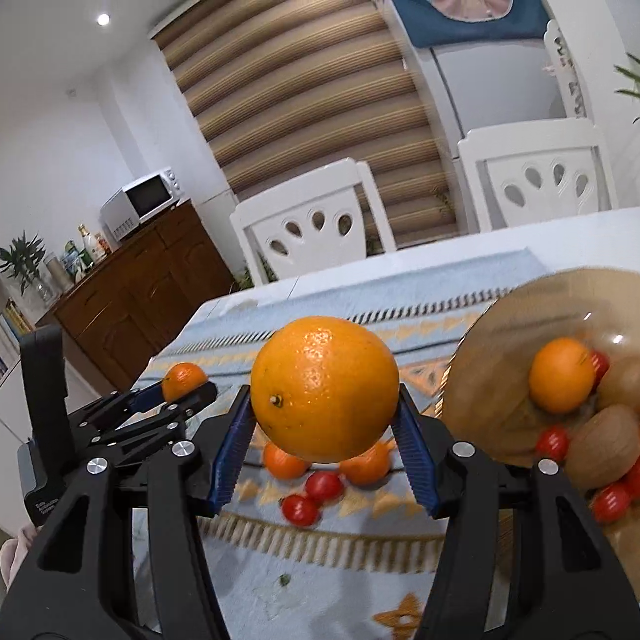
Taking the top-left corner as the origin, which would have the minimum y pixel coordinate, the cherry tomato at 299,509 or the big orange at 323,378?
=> the big orange
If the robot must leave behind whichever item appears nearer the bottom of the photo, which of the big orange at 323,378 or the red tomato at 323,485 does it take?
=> the big orange
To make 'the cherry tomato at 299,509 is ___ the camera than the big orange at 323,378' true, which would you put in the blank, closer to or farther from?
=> farther from
